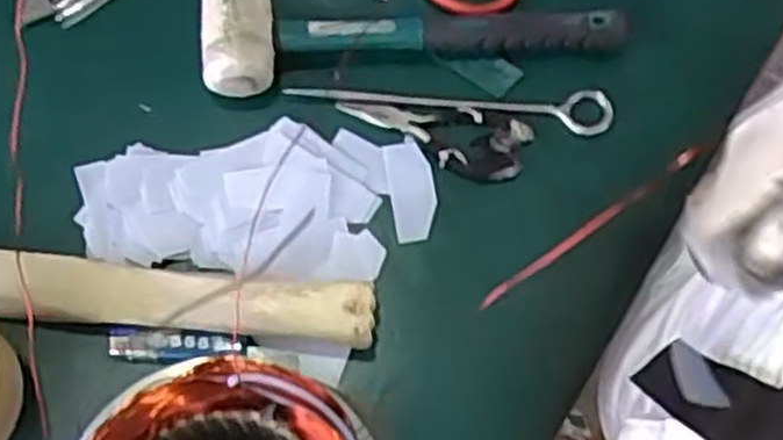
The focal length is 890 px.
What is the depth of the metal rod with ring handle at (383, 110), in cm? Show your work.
Endpoints: (285, 97), (611, 102)
Real span ≈ 22.2 cm
Apparent span = sqrt((611 - 285)^2 + (102 - 97)^2) = 326 px
Distance from the camera = focal length * real span / apparent span = 890 * 22.2 / 326 = 60.6 cm
